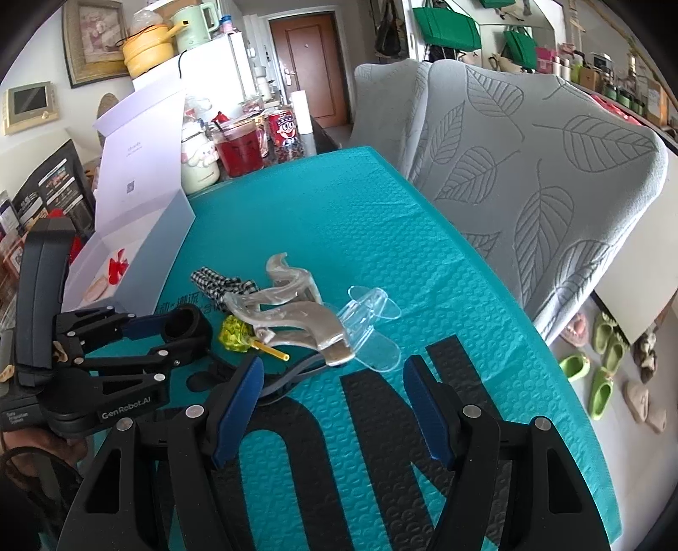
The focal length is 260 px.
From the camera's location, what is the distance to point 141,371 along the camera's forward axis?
122mm

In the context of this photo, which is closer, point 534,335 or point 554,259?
point 534,335

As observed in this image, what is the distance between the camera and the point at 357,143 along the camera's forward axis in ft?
2.754

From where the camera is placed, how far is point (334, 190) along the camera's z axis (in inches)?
12.88

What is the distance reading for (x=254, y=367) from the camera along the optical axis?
0.329ft

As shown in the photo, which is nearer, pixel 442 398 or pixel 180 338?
pixel 442 398

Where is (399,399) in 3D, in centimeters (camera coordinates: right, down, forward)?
(4.1, 6.9, 14.8)

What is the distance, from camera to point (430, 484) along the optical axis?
106mm

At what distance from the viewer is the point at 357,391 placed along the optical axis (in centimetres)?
15.7

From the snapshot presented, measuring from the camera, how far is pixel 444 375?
0.150 metres

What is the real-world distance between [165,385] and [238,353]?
74 millimetres

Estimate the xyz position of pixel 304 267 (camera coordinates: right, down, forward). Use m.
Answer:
(-0.027, -0.020, 0.243)

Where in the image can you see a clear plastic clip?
[379,350]

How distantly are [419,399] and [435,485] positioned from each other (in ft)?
0.231

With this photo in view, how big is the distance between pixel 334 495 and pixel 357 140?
0.983m

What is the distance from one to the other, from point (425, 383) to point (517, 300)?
0.970 feet

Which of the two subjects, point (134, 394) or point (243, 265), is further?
point (243, 265)

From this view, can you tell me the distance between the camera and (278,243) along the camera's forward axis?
27.3 cm
